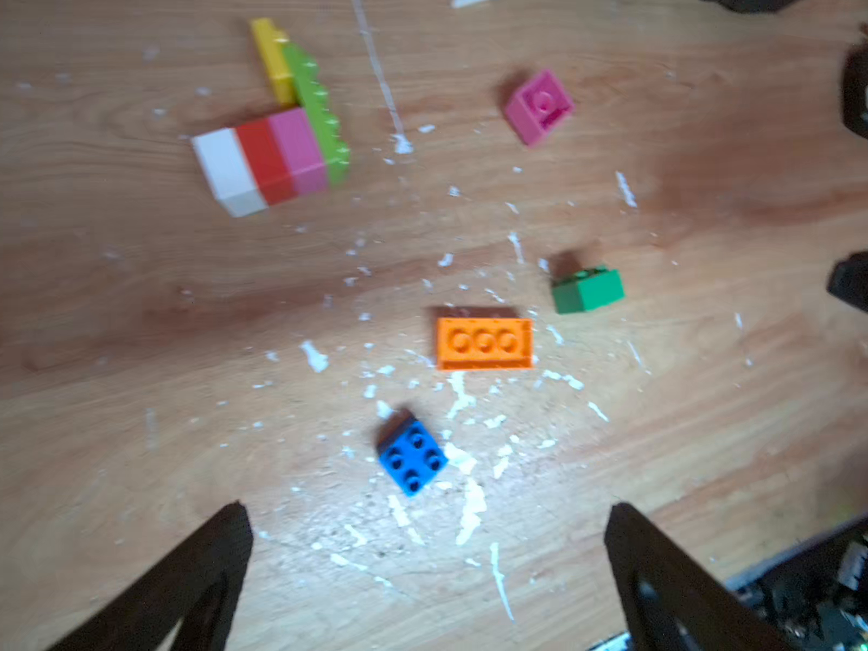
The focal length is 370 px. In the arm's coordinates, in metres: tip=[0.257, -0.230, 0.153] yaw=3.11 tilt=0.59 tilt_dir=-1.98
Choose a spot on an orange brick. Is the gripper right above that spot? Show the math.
Orange brick: pixel (484, 343)
Where the gripper would land: (372, 419)
Offset right in the picture: about 0.072 m
Offset up in the picture: about 0.043 m
Picture right, in the arm's axes = (cos(yaw), sin(yaw)) = (cos(3.11), sin(3.11)) = (-1.000, 0.032)
Picture up, in the arm's axes = (-sin(yaw), cos(yaw)) = (-0.032, -1.000)
Move = offset right * picture right + offset up * picture up = 0.072 * (-1.000, 0.032) + 0.043 * (-0.032, -1.000) = (-0.073, -0.041) m
Goal = tip + move = (0.257, -0.230) + (-0.073, -0.041) = (0.184, -0.271) m
Length of the move = sqrt((-0.073)^2 + (-0.041)^2) = 0.084 m
Lined up (within 0.02 m)? 0.084 >= 0.02, so no
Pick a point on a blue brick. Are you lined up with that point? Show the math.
Blue brick: pixel (412, 458)
Where the gripper would land: (372, 419)
Offset right in the picture: about 0.022 m
Offset up in the picture: about -0.019 m
Picture right, in the arm's axes = (cos(yaw), sin(yaw)) = (cos(3.11), sin(3.11)) = (-1.000, 0.032)
Picture up, in the arm's axes = (-sin(yaw), cos(yaw)) = (-0.032, -1.000)
Move = offset right * picture right + offset up * picture up = 0.022 * (-1.000, 0.032) + (-0.019) * (-0.032, -1.000) = (-0.021, 0.020) m
Goal = tip + move = (0.257, -0.230) + (-0.021, 0.020) = (0.236, -0.210) m
Length of the move = sqrt((-0.021)^2 + 0.020^2) = 0.029 m
Lined up (within 0.02 m)? 0.029 >= 0.02, so no
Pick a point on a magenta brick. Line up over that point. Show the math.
Magenta brick: pixel (537, 107)
Where the gripper would land: (372, 419)
Offset right in the picture: about 0.105 m
Offset up in the picture: about 0.190 m
Picture right, in the arm's axes = (cos(yaw), sin(yaw)) = (cos(3.11), sin(3.11)) = (-1.000, 0.032)
Picture up, in the arm's axes = (-sin(yaw), cos(yaw)) = (-0.032, -1.000)
Move = offset right * picture right + offset up * picture up = 0.105 * (-1.000, 0.032) + 0.190 * (-0.032, -1.000) = (-0.111, -0.187) m
Goal = tip + move = (0.257, -0.230) + (-0.111, -0.187) = (0.146, -0.417) m
Length of the move = sqrt((-0.111)^2 + (-0.187)^2) = 0.217 m
Lined up before the move (within 0.02 m)? 0.217 >= 0.02, so no
